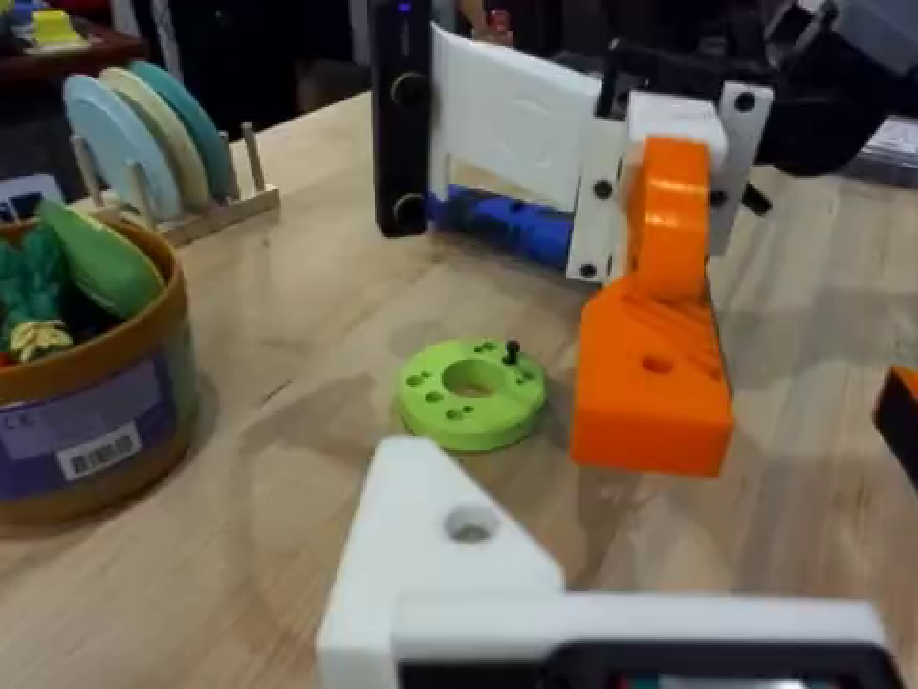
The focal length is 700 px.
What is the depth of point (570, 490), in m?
0.376
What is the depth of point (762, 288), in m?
0.572
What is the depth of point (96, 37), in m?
1.383
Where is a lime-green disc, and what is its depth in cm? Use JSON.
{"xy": [471, 399], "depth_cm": 40.0}
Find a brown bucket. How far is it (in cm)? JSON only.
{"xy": [75, 422], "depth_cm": 29.9}
